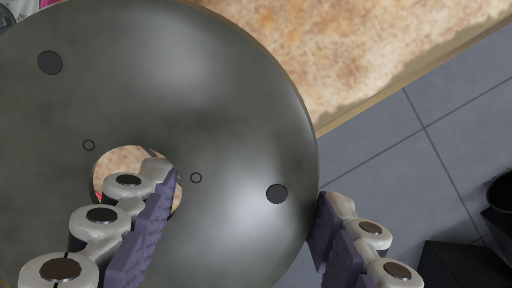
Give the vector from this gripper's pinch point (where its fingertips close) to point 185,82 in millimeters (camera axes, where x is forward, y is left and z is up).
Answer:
(-5, 20, 49)

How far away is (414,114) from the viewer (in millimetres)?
1128

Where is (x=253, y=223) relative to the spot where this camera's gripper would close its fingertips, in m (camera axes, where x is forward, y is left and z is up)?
(0.012, -0.003, -0.002)

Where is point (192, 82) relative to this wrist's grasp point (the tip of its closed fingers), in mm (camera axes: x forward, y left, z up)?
(-5, 17, 49)

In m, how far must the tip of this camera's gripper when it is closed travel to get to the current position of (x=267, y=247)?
0.021

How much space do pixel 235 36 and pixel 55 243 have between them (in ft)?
0.335

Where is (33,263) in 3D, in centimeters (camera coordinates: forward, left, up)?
(8.6, 4.5, -2.4)

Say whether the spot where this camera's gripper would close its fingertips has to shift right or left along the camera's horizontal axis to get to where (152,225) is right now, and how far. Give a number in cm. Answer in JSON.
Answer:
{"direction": "left", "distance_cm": 2.5}

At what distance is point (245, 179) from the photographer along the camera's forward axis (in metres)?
0.153

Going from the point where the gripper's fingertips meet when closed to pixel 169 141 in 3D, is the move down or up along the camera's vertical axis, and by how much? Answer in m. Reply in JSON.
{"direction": "up", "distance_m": 0.029}

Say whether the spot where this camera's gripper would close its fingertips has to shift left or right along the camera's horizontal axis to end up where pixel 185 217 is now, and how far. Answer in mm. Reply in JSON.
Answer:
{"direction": "left", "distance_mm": 22}

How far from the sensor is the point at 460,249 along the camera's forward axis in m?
1.210

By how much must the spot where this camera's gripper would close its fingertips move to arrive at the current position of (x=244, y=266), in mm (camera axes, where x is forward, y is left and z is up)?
(17, 1, -20)

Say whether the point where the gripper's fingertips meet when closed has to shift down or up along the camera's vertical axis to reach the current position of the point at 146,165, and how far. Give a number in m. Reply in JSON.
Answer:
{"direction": "up", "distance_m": 0.020}

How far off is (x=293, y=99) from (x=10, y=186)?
0.106 metres

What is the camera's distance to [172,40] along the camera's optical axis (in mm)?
138

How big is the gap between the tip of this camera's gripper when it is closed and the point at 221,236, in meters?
0.017

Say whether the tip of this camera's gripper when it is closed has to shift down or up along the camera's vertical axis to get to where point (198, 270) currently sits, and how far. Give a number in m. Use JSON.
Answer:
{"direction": "down", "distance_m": 0.021}

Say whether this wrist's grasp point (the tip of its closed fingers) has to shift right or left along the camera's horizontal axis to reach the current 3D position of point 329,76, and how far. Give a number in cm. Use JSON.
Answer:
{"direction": "right", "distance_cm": 6.3}

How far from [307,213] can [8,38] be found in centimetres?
11.9
